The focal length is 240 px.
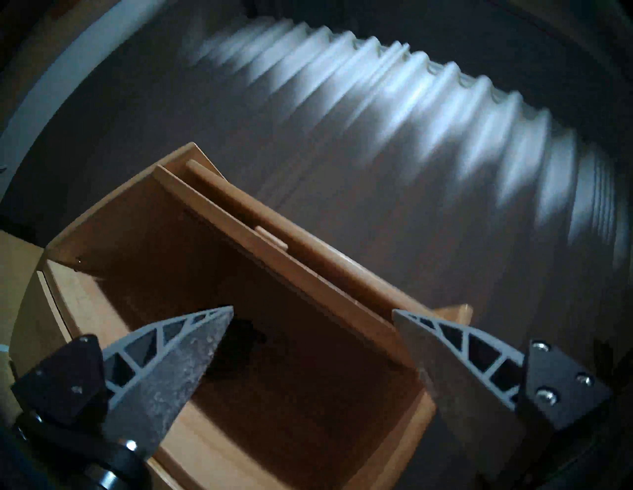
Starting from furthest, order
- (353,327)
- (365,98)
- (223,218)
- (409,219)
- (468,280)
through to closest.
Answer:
(365,98) > (409,219) > (468,280) > (223,218) > (353,327)

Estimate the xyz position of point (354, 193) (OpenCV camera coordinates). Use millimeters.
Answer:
(208, -247, 1204)

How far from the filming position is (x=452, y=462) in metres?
0.69

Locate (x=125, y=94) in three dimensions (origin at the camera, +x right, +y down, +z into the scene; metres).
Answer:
(-1.620, -1.283, 1.736)

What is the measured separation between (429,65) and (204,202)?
6.474 ft

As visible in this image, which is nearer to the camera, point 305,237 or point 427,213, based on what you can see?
point 305,237

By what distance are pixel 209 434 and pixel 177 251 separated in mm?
296

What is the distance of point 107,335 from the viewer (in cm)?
20.2

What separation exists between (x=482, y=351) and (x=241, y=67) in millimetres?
2233

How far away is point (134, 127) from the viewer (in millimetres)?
1584

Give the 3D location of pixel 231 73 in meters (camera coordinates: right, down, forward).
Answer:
(-0.622, -1.296, 1.682)

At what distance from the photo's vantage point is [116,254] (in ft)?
0.97

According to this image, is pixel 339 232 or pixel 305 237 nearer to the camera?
pixel 305 237

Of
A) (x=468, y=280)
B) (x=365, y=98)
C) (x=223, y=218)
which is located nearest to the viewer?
(x=223, y=218)

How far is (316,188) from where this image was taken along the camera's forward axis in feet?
4.04

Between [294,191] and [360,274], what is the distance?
3.455 ft

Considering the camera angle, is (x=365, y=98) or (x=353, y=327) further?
(x=365, y=98)

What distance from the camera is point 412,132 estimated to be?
4.346 ft

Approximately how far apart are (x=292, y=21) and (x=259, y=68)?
897 mm

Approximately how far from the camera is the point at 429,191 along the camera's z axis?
3.860 feet

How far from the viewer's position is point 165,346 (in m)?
0.07

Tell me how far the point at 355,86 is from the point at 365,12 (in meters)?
1.11

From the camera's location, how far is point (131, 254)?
31.9 cm
